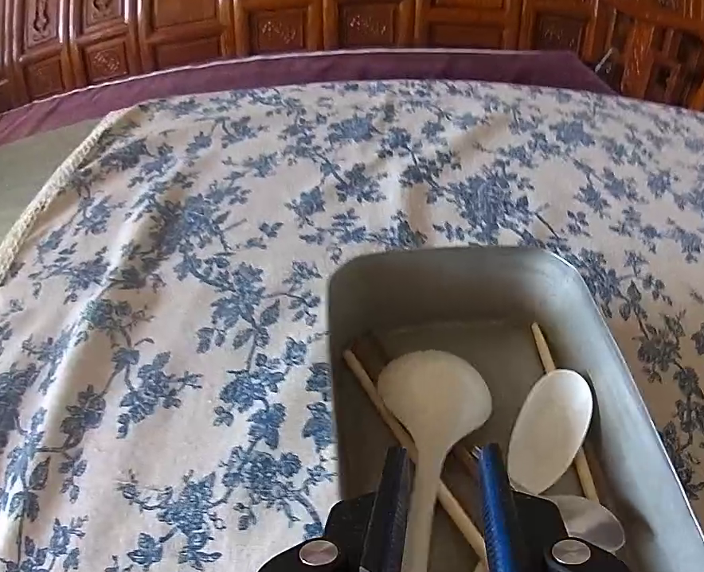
- the point at [260, 259] z distance from camera: 32.3cm
- measured depth of the point at [130, 76]: 114.8cm
- nearer to lens (the point at [264, 445] / the point at [392, 535]): The point at [392, 535]
- est. distance the point at [130, 76] to the point at [260, 259]: 113.8cm
